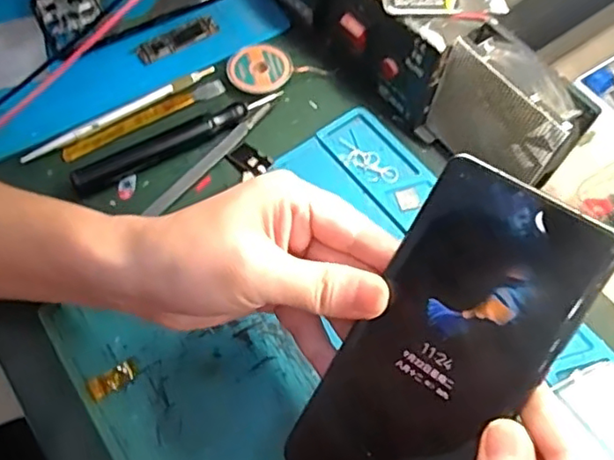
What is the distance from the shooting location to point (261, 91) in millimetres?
416

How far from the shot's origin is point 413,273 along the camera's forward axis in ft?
0.84

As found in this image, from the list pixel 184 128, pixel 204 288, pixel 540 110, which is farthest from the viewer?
pixel 184 128

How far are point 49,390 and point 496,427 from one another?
0.24 m

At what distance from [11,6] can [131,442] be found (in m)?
0.35

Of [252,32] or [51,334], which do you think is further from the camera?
[252,32]

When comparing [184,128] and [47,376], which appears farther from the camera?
[184,128]

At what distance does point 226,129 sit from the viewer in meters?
0.41

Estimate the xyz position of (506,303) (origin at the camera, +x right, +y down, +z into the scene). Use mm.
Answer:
(77, 28, 241)

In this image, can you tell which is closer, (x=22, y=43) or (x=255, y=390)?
(x=255, y=390)

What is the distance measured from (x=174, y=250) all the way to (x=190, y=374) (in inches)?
4.11

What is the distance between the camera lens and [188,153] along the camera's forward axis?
0.41 metres

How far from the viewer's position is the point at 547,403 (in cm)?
23.9

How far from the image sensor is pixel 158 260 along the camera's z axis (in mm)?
259

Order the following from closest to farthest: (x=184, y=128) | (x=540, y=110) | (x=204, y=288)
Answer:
(x=204, y=288) < (x=540, y=110) < (x=184, y=128)

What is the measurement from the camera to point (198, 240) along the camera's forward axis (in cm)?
25.9

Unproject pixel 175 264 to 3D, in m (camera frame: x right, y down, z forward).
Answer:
(-0.056, 0.015, 0.255)

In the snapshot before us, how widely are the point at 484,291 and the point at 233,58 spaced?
268 millimetres

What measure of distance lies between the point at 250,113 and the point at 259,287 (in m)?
0.19

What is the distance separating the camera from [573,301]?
0.23m

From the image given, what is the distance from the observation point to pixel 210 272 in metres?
0.25

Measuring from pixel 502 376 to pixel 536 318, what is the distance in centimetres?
2.6

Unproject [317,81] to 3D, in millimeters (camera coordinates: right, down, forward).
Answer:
(7, -108, 434)
